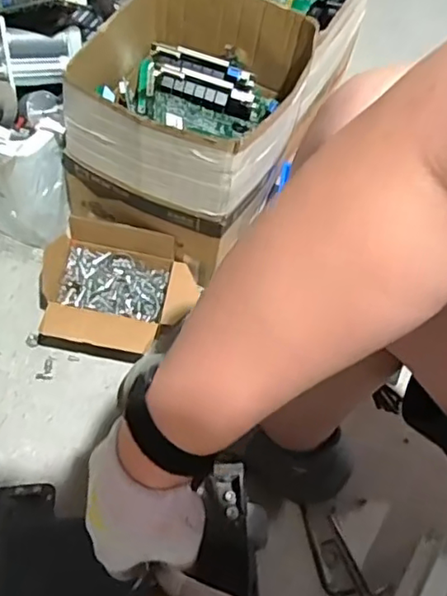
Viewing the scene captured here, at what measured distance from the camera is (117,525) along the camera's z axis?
38.2 centimetres

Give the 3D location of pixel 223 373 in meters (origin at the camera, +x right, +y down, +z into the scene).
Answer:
(-0.001, 0.041, 0.313)

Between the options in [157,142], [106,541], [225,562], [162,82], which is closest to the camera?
[106,541]

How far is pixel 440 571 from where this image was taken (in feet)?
2.358

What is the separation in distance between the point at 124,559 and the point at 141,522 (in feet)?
0.156

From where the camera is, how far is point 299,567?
0.708 m

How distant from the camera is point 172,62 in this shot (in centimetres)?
79.8

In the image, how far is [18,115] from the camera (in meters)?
0.768

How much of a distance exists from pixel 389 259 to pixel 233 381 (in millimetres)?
104

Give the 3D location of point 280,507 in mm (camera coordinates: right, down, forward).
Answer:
(71, 265, 744)

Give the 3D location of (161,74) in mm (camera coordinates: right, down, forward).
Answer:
(-85, -296, 793)

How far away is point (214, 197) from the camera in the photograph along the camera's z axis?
0.740 metres

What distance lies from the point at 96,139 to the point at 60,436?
383 millimetres

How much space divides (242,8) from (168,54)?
0.417 feet

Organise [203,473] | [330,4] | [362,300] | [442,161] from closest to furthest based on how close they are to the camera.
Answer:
[442,161], [362,300], [203,473], [330,4]

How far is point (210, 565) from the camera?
21.83 inches

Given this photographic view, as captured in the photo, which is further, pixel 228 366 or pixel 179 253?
pixel 179 253

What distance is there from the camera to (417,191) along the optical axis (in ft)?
0.830

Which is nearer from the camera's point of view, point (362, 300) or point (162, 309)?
point (362, 300)

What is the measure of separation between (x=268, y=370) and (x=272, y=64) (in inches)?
27.14

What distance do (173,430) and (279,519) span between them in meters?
0.455

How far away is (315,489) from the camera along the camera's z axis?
727 millimetres

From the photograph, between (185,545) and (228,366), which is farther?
(185,545)
